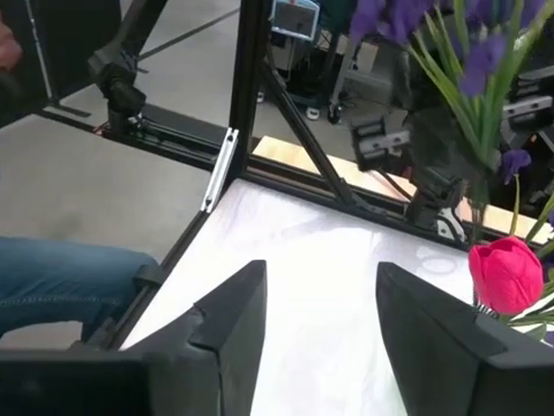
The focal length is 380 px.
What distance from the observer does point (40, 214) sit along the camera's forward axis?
1.700m

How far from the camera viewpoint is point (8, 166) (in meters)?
1.891

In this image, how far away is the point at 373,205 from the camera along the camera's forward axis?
0.712 m

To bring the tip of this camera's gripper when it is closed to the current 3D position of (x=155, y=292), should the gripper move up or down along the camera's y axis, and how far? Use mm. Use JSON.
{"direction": "down", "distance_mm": 94}

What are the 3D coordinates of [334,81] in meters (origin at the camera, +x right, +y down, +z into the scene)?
(0.433, -0.952, 2.796)

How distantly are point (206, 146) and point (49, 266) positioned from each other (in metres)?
0.361

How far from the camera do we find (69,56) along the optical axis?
242.1 centimetres

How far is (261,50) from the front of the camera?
0.561 m

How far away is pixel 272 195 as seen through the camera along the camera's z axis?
697 millimetres

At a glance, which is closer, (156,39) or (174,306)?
(174,306)

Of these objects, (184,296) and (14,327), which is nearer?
(184,296)

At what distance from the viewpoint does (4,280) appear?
0.669 m

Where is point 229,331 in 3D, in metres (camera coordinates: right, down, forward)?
(-0.008, 0.021, 0.064)

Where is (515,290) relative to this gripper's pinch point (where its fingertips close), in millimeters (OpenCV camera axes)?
(110, 24, 80)

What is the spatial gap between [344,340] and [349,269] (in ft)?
0.412

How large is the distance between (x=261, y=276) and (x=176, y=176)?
2039mm

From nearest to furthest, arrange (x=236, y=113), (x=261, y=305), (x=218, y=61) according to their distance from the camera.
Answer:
(x=261, y=305) < (x=236, y=113) < (x=218, y=61)

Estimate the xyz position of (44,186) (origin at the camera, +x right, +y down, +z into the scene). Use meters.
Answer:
(-1.123, -0.103, 1.831)

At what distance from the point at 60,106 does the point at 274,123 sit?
1.373 meters

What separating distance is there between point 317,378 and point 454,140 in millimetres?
317

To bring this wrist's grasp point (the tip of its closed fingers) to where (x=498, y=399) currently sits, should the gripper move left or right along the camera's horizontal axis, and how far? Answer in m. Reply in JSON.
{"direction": "right", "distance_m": 0.018}

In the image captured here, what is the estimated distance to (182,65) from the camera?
10.276 feet

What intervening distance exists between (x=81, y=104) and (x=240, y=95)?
2.217m

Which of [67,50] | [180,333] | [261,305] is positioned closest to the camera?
[180,333]

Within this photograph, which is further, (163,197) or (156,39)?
(156,39)

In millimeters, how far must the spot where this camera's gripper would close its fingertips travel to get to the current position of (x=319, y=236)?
533

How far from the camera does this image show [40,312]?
0.681 metres
